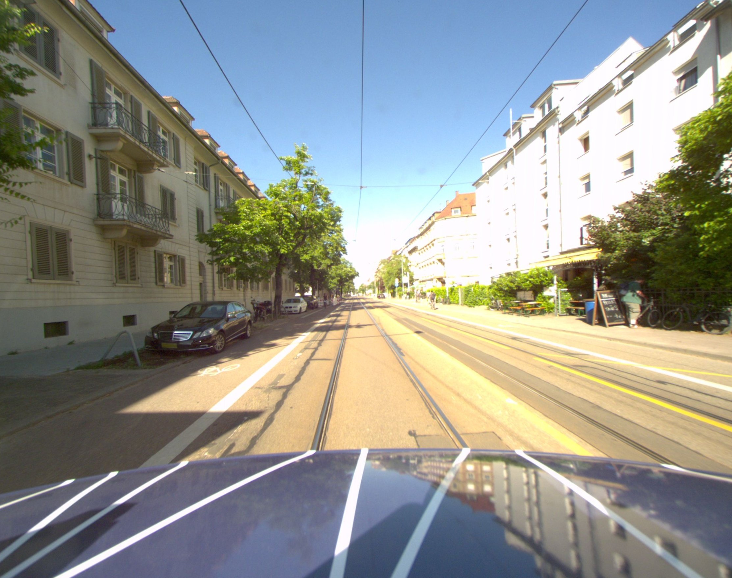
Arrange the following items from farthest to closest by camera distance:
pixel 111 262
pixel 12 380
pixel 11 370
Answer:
pixel 111 262, pixel 11 370, pixel 12 380

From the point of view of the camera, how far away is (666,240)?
475 inches

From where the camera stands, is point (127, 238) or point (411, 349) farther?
point (127, 238)

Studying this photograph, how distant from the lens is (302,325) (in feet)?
53.3

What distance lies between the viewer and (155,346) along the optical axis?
770cm

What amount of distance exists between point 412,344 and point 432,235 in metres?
56.8

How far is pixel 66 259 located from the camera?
386 inches

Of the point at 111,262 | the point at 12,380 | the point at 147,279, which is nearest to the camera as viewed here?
the point at 12,380

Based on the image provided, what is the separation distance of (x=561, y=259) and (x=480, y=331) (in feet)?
41.1

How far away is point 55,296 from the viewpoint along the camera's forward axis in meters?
9.42

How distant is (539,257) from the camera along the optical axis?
26.8 meters

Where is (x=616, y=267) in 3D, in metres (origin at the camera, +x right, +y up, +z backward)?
(10.43, 0.86, -12.56)

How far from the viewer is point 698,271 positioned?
904 centimetres

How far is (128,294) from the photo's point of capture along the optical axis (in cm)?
1249

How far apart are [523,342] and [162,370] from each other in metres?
10.2

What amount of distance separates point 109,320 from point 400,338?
11.1m

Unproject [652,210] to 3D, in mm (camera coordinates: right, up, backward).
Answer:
(11602, 3176, -12320)

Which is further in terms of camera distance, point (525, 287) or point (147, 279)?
point (525, 287)

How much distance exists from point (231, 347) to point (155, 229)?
26.8 ft

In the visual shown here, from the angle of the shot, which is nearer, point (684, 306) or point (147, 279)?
point (684, 306)

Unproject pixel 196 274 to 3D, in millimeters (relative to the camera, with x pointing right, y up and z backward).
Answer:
(-10054, 856, -17806)

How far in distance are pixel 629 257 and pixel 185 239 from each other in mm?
21267

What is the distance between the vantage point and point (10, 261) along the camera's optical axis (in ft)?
27.0
